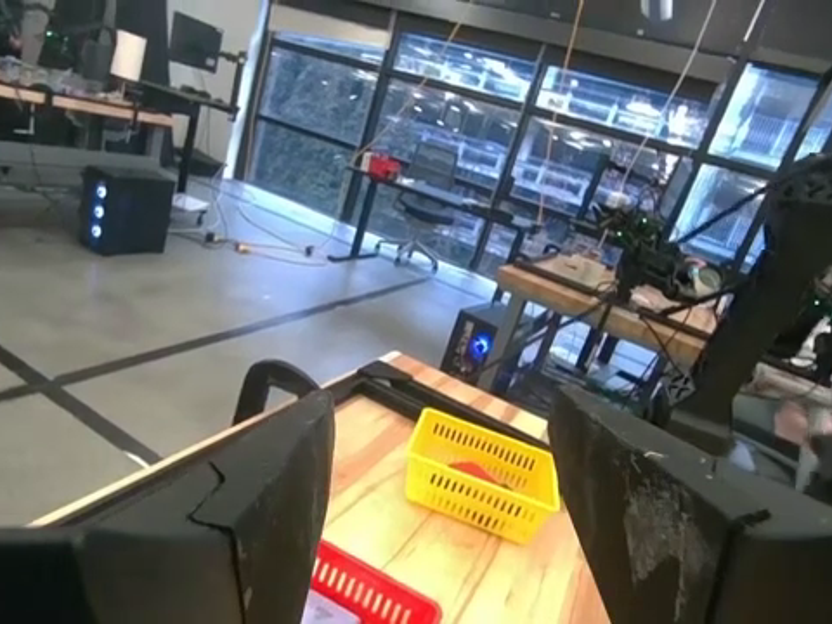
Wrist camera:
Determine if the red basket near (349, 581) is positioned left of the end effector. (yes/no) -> yes
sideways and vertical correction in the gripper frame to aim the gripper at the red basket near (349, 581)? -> left 0.04 m / down 0.25 m
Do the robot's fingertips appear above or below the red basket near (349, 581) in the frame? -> above
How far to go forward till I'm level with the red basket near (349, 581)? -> 0.20 m
